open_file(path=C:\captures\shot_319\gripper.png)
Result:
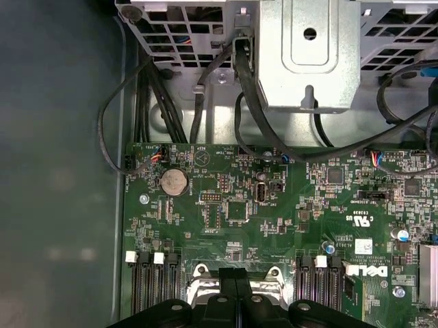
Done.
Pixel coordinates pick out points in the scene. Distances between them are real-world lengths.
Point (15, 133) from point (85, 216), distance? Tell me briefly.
approx 70 millimeters
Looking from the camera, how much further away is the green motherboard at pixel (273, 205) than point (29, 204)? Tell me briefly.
92 millimeters, approximately.
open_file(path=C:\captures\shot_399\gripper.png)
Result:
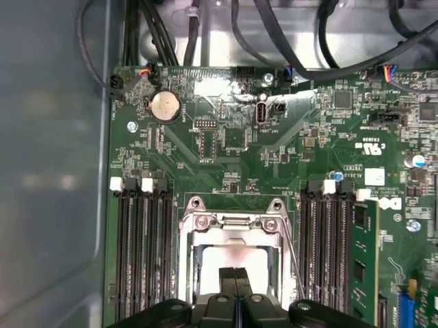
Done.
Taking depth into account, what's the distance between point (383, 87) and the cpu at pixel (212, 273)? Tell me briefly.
That's roughly 173 millimeters.
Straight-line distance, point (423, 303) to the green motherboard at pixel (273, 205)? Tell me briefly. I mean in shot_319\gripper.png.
131 millimeters or so.
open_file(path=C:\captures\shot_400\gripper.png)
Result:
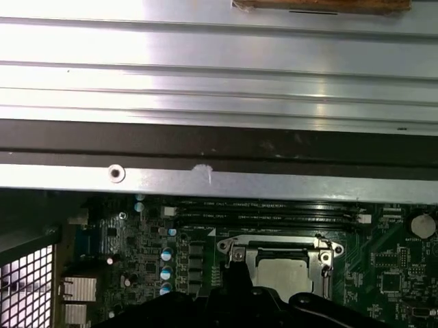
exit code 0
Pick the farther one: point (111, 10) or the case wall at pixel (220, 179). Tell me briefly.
Point (111, 10) is further.
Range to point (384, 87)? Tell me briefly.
Estimated at 248 millimeters.
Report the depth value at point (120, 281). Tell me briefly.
Point (120, 281) sits about 219 millimeters away.
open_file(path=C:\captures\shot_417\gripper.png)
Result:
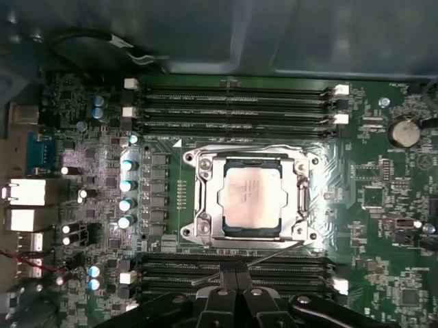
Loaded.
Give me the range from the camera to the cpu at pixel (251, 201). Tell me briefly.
Depth: 194 millimeters.
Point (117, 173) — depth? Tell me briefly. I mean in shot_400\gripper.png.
About 72 millimeters.
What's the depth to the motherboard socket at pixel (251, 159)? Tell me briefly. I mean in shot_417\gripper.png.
197 millimeters from the camera.
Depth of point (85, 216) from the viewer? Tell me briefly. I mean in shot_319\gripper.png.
Roughly 162 millimeters from the viewpoint.
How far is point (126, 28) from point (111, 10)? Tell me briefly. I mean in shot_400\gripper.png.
My estimate is 21 millimeters.
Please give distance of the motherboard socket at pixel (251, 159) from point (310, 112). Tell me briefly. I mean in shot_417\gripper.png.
I'd say 57 millimeters.
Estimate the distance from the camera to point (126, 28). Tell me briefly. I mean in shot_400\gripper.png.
The camera is 243 millimeters from point (126, 28).
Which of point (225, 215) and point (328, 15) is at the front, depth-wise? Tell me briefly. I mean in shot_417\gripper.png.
Pretty sure it's point (328, 15).
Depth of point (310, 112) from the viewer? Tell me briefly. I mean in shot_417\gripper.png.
About 202 millimeters from the camera.
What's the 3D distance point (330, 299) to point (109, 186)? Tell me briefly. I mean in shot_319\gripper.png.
Best guess: 181 millimeters.
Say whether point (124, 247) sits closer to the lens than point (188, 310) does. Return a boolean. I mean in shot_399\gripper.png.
False
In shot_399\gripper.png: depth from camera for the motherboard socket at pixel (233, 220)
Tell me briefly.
181 millimeters, roughly.
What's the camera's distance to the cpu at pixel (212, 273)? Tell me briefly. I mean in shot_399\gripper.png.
It's about 178 millimeters away.
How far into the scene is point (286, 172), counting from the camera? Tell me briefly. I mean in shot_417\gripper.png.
Maybe 196 millimeters.
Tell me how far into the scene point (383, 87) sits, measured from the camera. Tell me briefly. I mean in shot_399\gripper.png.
187 millimeters.
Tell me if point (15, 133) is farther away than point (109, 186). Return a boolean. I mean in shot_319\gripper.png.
False
